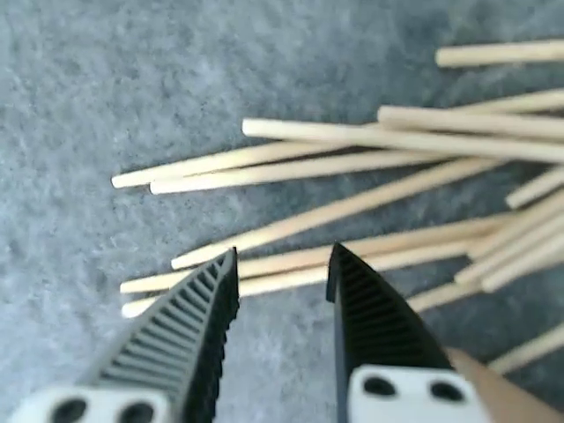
Q: Give me the difference in range between the spot at <20, 251> and the spot at <425, 389>, the first being farther. [centimetres] Roughly is fine. Spell it out.
A: Eight centimetres
Q: How far away does the spot at <320, 136> sit from the point where this was shot? [centimetres] Roughly is fine. Spell it out.
A: Thirteen centimetres
Q: delta depth the spot at <389, 146> vs the spot at <438, 382>? [centimetres] Roughly is fine. Spell it out.
A: Six centimetres
Q: Depth to the spot at <295, 50>, please. [centimetres] Roughly is fine. Spell it out.
A: Thirteen centimetres
Q: Say the depth of the spot at <255, 60>. [centimetres] Roughly is fine. Spell it out.
A: Thirteen centimetres
Q: Using depth, how far is the spot at <389, 146> from the spot at <438, 382>? [centimetres] Roughly is fine. Spell it out.
A: Eight centimetres
